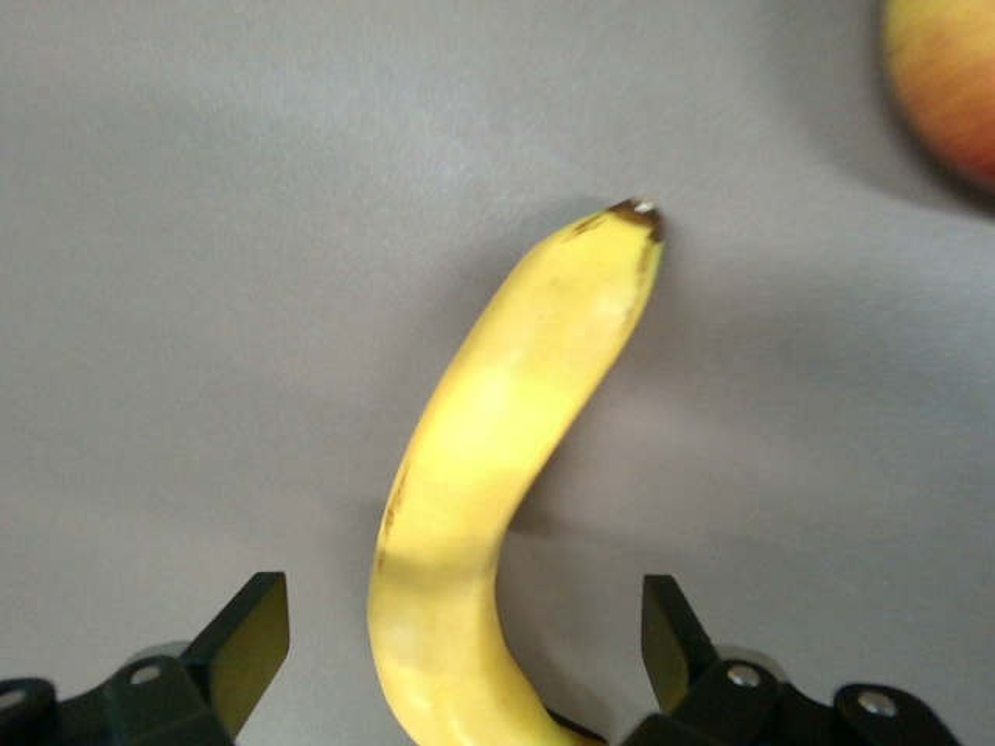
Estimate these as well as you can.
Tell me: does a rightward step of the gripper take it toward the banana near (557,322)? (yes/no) yes
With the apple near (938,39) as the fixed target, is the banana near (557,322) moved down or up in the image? up
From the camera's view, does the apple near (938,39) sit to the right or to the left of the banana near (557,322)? right
